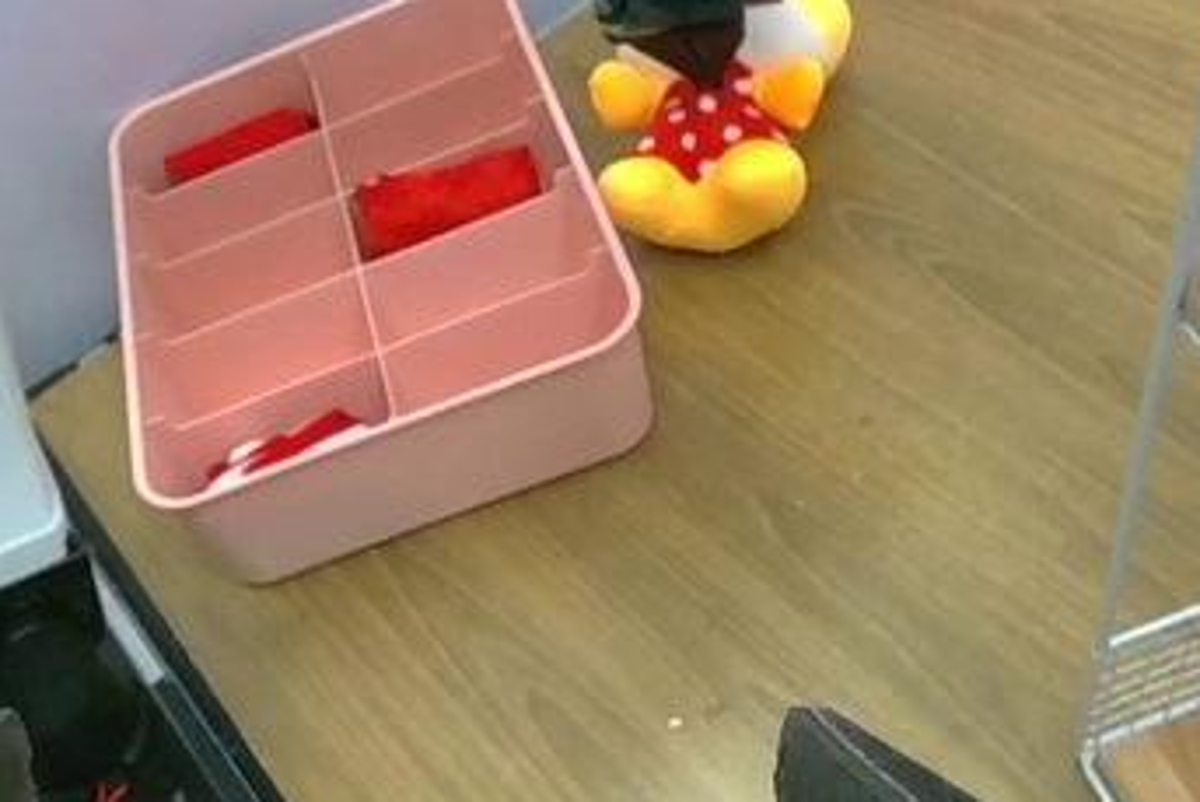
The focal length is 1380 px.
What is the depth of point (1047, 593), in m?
0.542
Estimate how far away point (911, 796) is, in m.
0.114
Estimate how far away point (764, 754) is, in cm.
54.2
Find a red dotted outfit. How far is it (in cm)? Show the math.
Location: (697, 120)
Edges: (643, 153), (751, 96)
Apparent span = √((751 - 643)² + (153 - 96)²) = 122 px
Real span ≈ 5.6 cm
Distance = focal length × real span / apparent span = 1380 × 5.6 / 122 = 63.3 cm
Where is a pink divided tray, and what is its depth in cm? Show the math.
Location: (229, 243)
Edges: (126, 369), (598, 192)
Apparent span = √((598 - 126)² + (369 - 192)²) = 504 px
Real span ≈ 23.7 cm
Distance = focal length × real span / apparent span = 1380 × 23.7 / 504 = 64.9 cm
